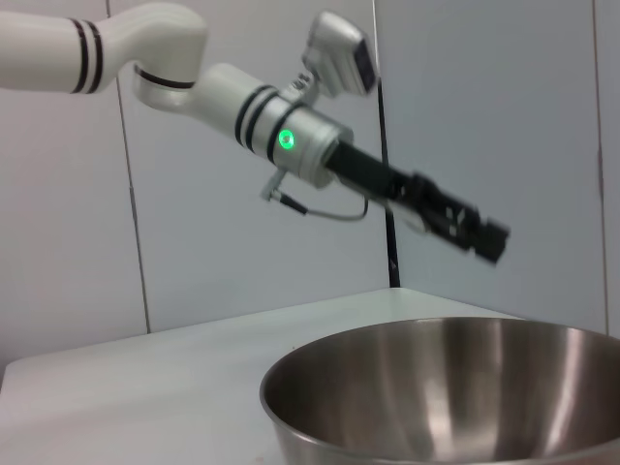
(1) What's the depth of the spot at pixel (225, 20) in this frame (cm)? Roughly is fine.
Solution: About 85 centimetres.
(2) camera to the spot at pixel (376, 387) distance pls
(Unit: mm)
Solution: 419 millimetres, roughly.
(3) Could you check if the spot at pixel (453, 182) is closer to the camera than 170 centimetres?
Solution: Yes
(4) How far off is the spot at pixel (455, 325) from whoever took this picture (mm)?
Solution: About 433 millimetres from the camera.
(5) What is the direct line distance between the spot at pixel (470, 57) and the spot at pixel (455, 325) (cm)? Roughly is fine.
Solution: The distance is about 47 centimetres.
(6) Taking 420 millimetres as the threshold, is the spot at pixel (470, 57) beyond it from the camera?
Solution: Yes
